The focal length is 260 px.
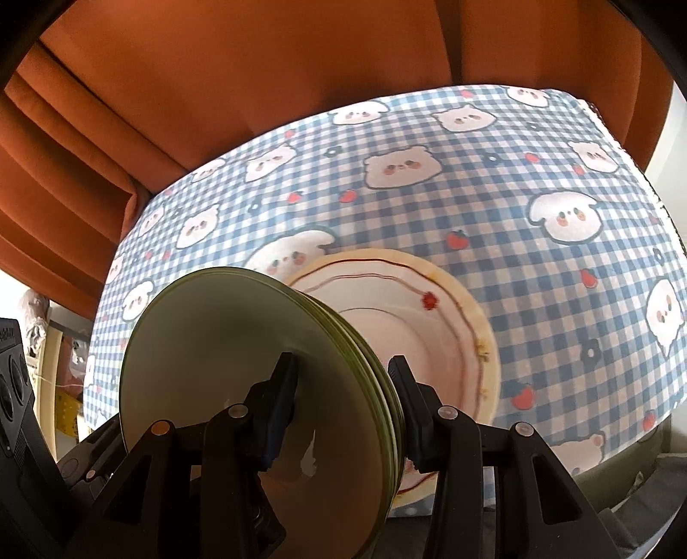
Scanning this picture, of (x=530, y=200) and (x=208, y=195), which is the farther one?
(x=208, y=195)

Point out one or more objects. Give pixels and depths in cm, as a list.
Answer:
- green plates (241, 370): 12.1 cm

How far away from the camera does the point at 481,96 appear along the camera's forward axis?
0.321 meters

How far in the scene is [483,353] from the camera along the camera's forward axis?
6.08 inches

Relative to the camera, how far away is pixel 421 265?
19.3 centimetres

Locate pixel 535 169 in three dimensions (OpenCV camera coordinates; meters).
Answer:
(0.252, -0.163, 0.245)

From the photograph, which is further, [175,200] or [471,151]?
[175,200]

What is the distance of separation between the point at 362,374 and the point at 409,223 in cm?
23.1

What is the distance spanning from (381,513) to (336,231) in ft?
0.886

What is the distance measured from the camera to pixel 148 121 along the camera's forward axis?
34.1 cm

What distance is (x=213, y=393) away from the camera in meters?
0.120

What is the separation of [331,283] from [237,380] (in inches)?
4.42

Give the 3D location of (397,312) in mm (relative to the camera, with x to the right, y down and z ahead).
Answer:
(43, 13, 200)

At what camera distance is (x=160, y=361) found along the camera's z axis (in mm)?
106

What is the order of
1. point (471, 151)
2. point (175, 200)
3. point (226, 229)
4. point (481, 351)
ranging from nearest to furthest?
1. point (481, 351)
2. point (471, 151)
3. point (226, 229)
4. point (175, 200)

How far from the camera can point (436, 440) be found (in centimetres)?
6.8

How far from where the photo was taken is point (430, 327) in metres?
0.180

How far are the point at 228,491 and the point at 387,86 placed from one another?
543 mm
